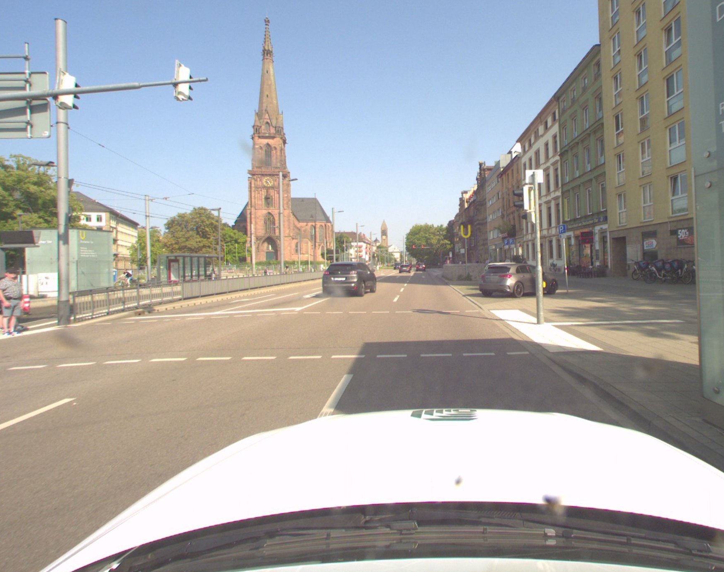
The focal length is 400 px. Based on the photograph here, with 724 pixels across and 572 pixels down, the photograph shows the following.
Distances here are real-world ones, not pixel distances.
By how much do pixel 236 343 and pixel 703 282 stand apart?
23.9 feet

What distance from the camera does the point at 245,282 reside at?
2667 cm

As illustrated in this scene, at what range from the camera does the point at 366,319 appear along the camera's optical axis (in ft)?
35.5

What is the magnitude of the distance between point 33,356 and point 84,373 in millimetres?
2559

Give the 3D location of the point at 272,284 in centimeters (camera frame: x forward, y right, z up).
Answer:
(3086, -605, 18)

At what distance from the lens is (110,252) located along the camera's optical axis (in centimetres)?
3217

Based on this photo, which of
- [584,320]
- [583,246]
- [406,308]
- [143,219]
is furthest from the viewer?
[143,219]

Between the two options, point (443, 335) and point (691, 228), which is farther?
point (443, 335)

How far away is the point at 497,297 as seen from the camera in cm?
1628

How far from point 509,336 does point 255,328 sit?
5794 millimetres

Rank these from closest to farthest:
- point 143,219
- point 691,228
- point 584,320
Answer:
1. point 691,228
2. point 584,320
3. point 143,219

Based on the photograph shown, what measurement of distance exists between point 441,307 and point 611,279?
56.8 ft

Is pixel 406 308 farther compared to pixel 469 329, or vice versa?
pixel 406 308

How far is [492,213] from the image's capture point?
6996 centimetres

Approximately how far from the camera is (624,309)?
35.5ft

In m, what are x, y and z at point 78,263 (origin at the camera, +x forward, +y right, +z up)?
(29.24, -17.26, 1.53)

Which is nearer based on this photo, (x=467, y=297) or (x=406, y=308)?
(x=406, y=308)

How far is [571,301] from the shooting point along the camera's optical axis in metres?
13.8

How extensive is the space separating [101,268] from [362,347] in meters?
29.9

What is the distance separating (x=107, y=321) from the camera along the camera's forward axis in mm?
14863

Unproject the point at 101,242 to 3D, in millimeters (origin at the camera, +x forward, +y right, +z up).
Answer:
(31365, -17215, 3094)

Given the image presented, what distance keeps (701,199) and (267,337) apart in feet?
25.0

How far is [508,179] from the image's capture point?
186ft
